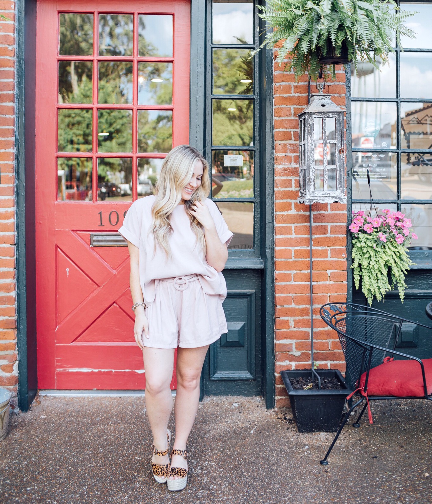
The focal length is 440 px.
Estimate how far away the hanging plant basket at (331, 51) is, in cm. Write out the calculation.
Opposite edges: (317, 50), (348, 50)
Physical size ~ 20.5 cm
Size in the image = 348 - 317 = 31 px
Depth = focal length * physical size / size in the image = 440 * 20.5 / 31 = 291.0 cm
